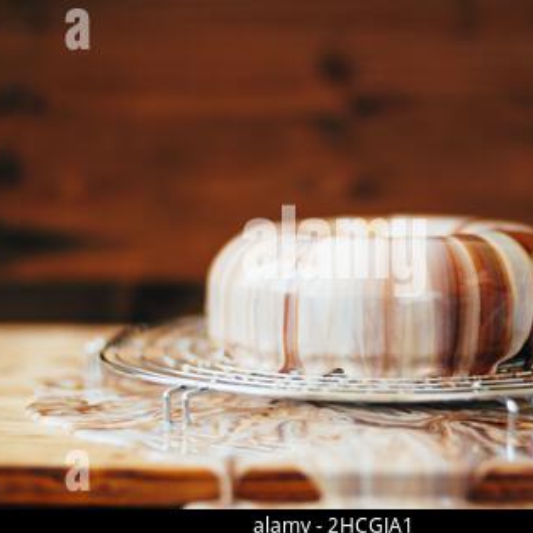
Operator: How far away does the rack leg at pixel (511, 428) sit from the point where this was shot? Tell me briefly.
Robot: Maybe 68.4 cm.
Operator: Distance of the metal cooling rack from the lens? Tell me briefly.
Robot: 72.1 cm or so.
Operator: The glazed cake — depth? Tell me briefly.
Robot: Estimated at 73.0 cm.
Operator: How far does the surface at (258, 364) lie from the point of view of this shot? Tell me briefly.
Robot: It's about 76.9 cm away.
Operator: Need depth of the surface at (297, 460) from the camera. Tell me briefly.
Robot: That's 65.6 cm.
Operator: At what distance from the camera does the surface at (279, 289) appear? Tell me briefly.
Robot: I'd say 75.0 cm.
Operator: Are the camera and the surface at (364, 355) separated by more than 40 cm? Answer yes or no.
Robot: Yes.
